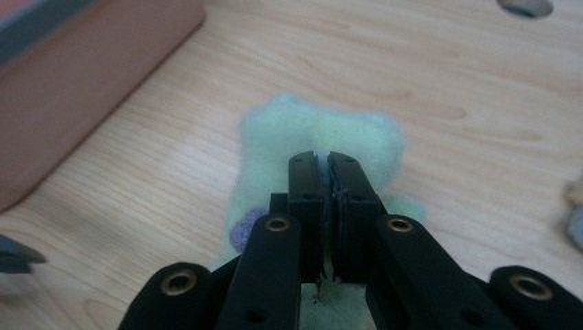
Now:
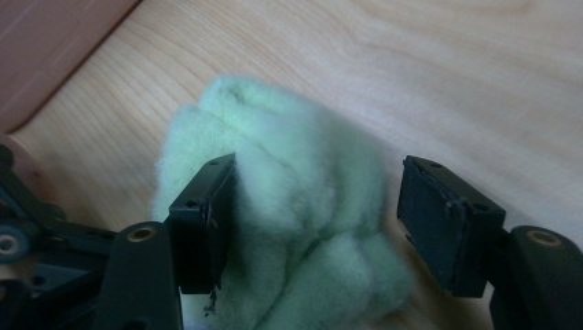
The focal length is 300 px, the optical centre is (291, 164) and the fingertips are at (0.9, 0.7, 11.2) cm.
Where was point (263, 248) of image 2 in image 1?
[340, 220]
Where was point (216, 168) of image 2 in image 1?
[309, 181]
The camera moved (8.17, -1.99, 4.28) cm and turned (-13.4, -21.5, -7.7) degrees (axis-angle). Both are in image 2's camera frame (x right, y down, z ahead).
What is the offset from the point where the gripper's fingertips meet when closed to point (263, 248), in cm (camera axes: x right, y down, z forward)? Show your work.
Same point in image 1: (340, 220)
Lens distortion: small
With the camera's turn undone = (340, 220) rotated by (13.4, 21.5, 7.7) degrees = (463, 166)
Shift in x = 463 − 263 = 200 px
Pixels from centre = 463 − 291 = 172 px
Depth = (focal length × move right − pixels from centre × move ahead) / shift = (300 × 8.17 − 172 × 4.28) / 200 = (2451 − 736.16) / 200 = 1714.84 / 200 = 8.6 cm
Right of the camera = (x − centre x) × depth / focal length = (263 − 291) × 8.6 / 300 = -0.8 cm
Down from the camera = (y − centre y) × depth / focal length = (248 − 164) × 8.6 / 300 = 2.4 cm
Offset = (right, down, depth) − fingertips = (-0.8, 2.4, 8.6) − (0.9, 0.7, 11.2) = (-1.7, 1.7, -2.6) cm
If I closed now, would that point be between the fingertips? maybe
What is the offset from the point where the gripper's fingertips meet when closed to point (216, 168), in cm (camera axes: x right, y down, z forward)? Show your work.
Same point in image 1: (309, 181)
Lens distortion: small
With the camera's turn undone = (309, 181) rotated by (13.4, 21.5, 7.7) degrees = (434, 119)
Shift in x = 434 − 216 = 218 px
Pixels from centre = 434 − 291 = 143 px
Depth = (focal length × move right − pixels from centre × move ahead) / shift = (300 × 8.17 − 143 × 4.28) / 218 = (2451 − 612.04) / 218 = 1838.96 / 218 = 8.4 cm
Right of the camera = (x − centre x) × depth / focal length = (216 − 291) × 8.4 / 300 = -2.1 cm
Down from the camera = (y − centre y) × depth / focal length = (168 − 164) × 8.4 / 300 = 0.1 cm
Offset = (right, down, depth) − fingertips = (-2.1, 0.1, 8.4) − (0.9, 0.7, 11.2) = (-3.0, -0.6, -2.8) cm
If I closed now, would that point be between the fingertips? maybe
